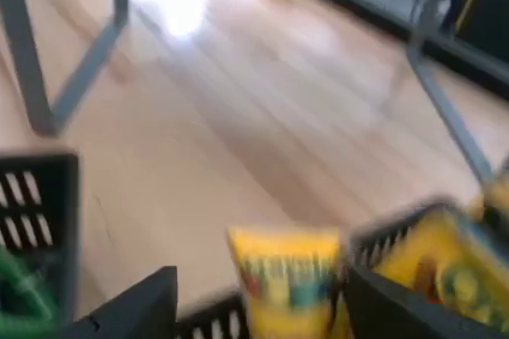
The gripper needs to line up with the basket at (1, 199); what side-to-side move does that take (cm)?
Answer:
left by 11 cm
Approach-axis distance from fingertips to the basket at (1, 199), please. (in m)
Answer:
0.06 m
